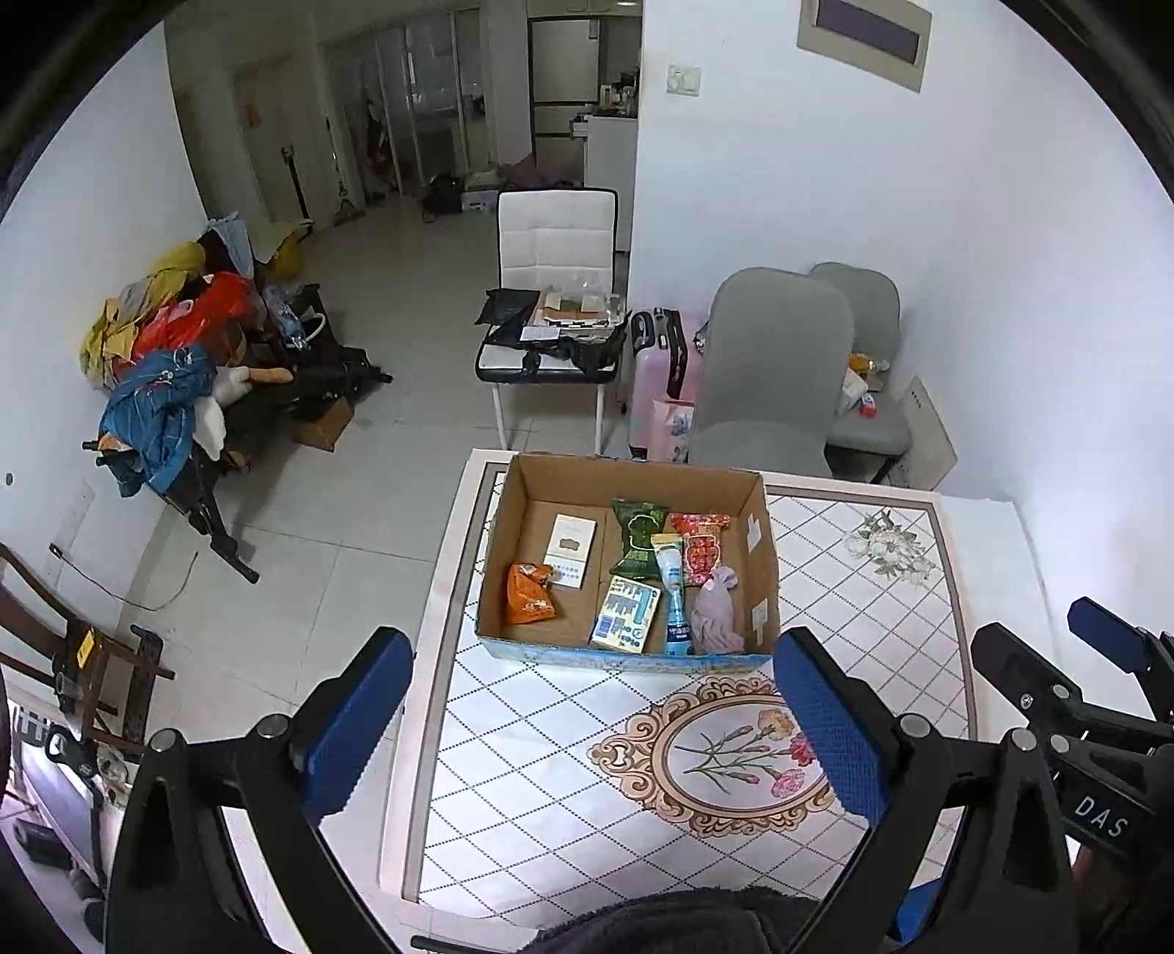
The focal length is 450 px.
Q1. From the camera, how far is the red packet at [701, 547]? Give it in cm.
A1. Approximately 60.7 centimeters.

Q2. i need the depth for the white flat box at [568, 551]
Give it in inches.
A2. That's 24.5 inches.

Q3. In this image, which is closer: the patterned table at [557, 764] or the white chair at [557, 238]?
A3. Going with the patterned table.

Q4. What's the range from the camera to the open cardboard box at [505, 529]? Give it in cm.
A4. About 58.0 centimeters from the camera.

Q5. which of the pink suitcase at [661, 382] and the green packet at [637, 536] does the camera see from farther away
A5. That's the pink suitcase.

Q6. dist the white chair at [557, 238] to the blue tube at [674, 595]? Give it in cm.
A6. approx 131.4 centimeters

